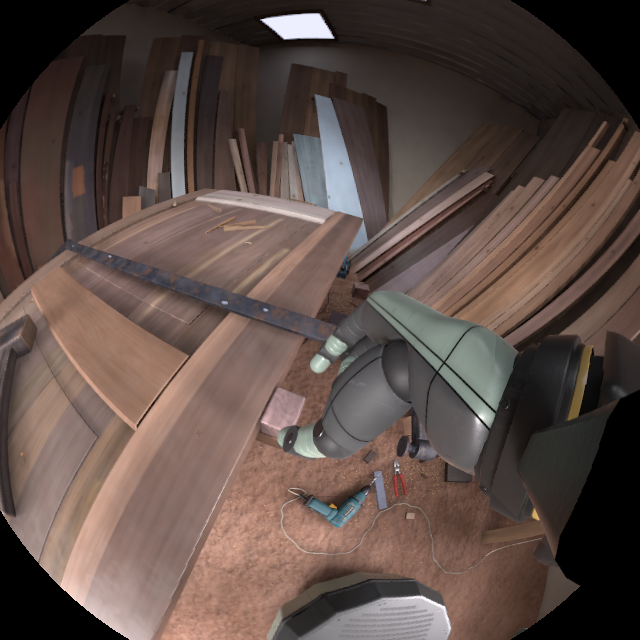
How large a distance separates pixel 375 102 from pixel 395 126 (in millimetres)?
407

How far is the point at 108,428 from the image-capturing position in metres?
0.152

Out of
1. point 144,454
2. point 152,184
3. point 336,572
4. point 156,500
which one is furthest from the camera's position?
point 152,184

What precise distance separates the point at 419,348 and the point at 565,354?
0.054 meters

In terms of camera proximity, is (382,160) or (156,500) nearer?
(156,500)

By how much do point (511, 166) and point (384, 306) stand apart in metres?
1.987

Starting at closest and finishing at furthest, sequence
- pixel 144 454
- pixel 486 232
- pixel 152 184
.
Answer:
pixel 144 454, pixel 486 232, pixel 152 184

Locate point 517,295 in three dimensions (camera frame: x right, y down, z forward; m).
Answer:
(0.821, -0.102, 0.675)

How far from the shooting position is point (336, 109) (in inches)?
62.30

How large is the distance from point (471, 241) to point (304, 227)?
986 mm

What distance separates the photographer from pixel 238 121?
134.3 cm

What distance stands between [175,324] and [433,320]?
33.2cm

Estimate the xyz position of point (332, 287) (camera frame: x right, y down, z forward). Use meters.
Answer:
(0.096, -0.248, 1.702)

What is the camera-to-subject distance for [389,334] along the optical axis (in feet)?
0.343

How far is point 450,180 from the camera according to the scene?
136.2 centimetres

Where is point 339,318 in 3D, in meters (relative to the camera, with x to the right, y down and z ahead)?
(0.119, -0.009, 1.369)

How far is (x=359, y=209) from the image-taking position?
2117mm

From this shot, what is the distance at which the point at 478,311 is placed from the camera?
85.5 centimetres

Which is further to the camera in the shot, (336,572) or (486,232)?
(486,232)

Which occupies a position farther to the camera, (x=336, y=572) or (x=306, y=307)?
(x=336, y=572)

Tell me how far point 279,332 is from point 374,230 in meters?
2.382

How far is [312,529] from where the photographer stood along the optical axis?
0.560 m

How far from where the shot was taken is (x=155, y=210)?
613 millimetres
